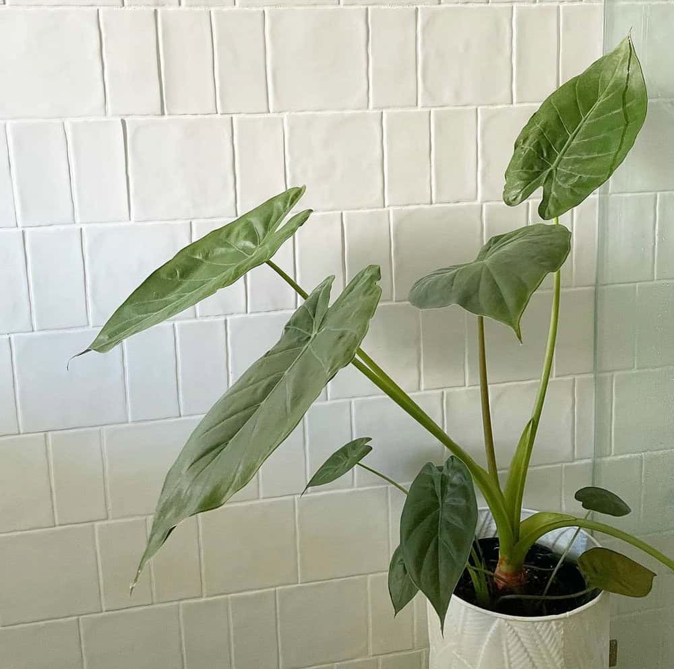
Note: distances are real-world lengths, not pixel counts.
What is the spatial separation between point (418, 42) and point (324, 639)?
97 centimetres

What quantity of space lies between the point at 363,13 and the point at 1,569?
3.25 ft

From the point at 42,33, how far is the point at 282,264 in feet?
1.51

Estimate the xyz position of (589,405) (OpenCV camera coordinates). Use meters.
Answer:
(0.43, 0.12, 1.40)

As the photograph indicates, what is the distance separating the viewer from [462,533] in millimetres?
943

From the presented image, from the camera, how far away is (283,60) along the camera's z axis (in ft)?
3.91

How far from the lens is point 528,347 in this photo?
4.43 ft

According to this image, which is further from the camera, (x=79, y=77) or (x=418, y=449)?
(x=418, y=449)

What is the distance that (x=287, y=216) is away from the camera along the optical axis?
4.17 feet

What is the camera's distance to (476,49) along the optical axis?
4.09 ft

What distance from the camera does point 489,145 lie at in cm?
128

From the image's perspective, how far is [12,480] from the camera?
1.22m

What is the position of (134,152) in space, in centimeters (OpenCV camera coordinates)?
(-29, -26, 117)

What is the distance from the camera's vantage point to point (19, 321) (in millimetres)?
1188

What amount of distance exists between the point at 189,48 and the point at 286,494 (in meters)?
0.69

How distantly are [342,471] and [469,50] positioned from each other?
660 millimetres

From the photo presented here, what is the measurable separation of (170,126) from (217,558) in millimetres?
672

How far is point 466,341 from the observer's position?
1331 mm

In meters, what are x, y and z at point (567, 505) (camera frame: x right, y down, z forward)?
(0.40, 0.30, 1.43)
